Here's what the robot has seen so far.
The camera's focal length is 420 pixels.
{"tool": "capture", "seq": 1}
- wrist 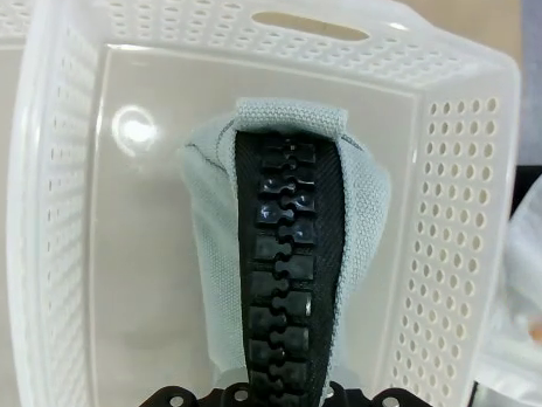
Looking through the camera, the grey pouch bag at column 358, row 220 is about 10.5 cm away.
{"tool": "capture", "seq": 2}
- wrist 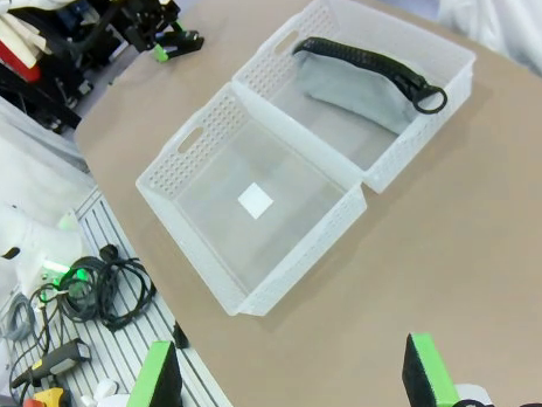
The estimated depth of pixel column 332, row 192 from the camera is 55.2 cm.
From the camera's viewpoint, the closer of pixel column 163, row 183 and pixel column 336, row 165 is pixel column 336, row 165.
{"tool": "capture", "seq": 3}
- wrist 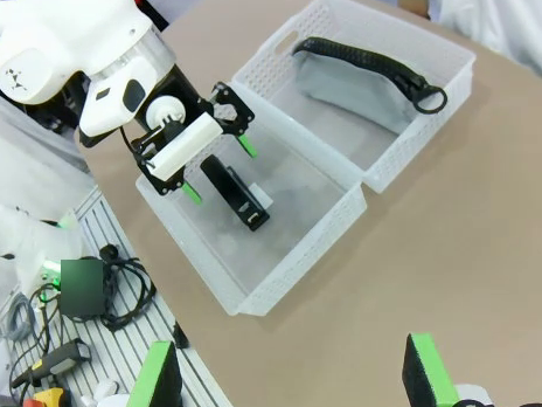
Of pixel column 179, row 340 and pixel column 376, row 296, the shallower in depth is pixel column 376, row 296.
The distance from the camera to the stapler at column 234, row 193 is 57.1 cm.
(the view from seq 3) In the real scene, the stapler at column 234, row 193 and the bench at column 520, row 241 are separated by 36.6 cm, point to point.
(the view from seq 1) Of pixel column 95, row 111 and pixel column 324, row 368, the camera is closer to pixel column 324, row 368.
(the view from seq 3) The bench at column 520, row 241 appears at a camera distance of 41.8 cm.
